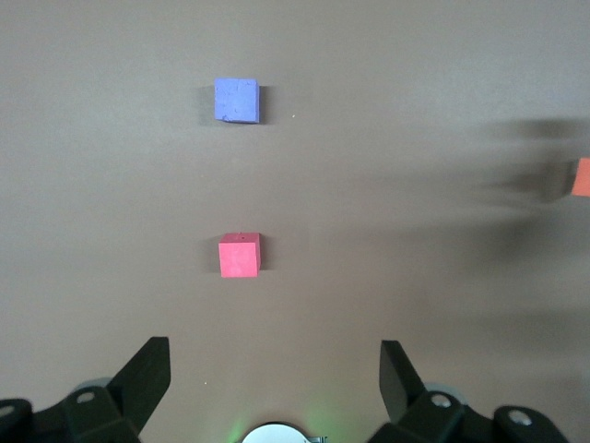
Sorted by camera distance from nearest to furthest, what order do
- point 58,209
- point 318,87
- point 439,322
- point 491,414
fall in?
1. point 318,87
2. point 58,209
3. point 439,322
4. point 491,414

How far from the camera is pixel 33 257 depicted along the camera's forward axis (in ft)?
2.078

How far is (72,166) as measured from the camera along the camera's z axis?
1.963 feet

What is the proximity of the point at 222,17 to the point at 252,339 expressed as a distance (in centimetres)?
55.4

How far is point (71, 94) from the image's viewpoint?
0.572m

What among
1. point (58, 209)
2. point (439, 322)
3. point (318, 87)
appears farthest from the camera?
point (439, 322)

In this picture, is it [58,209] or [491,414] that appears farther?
[491,414]

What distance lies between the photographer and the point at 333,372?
0.697 m

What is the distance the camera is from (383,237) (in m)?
0.636

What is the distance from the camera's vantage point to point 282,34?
558 millimetres

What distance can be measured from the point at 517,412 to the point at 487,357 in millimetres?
705

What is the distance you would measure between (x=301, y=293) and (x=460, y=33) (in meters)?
0.505

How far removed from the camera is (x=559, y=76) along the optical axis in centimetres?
57.9

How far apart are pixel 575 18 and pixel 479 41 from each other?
149 millimetres

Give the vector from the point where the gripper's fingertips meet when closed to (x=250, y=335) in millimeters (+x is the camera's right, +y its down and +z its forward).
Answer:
(-80, 146, 512)

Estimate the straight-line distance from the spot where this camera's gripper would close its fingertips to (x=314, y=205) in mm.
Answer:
469

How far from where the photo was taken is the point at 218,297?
0.658 m

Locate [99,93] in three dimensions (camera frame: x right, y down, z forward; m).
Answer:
(-0.322, -0.213, 0.573)

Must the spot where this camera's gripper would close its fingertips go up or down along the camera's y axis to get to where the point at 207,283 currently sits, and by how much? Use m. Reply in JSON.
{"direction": "down", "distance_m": 0.044}

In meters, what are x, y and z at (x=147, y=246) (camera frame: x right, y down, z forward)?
(-0.267, 0.038, 0.633)

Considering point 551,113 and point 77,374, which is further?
point 77,374

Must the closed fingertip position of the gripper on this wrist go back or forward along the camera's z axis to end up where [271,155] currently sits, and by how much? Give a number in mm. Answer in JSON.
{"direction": "forward", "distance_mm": 437}

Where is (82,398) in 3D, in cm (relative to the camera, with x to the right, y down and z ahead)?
(-6.3, 5.0, 10.3)

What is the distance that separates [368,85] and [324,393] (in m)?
0.579

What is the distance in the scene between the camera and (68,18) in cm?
54.7

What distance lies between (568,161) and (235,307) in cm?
64.1

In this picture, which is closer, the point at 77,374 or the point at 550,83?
the point at 550,83
